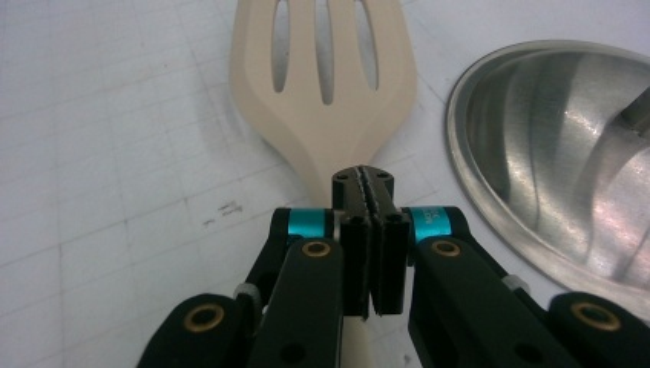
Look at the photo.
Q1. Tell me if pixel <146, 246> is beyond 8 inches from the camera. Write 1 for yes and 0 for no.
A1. 0

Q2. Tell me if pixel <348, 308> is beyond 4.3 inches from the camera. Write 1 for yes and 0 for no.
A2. 0

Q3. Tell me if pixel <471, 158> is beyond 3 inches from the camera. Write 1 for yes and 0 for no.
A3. 1

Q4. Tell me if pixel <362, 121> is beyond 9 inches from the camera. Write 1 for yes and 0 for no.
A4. 0

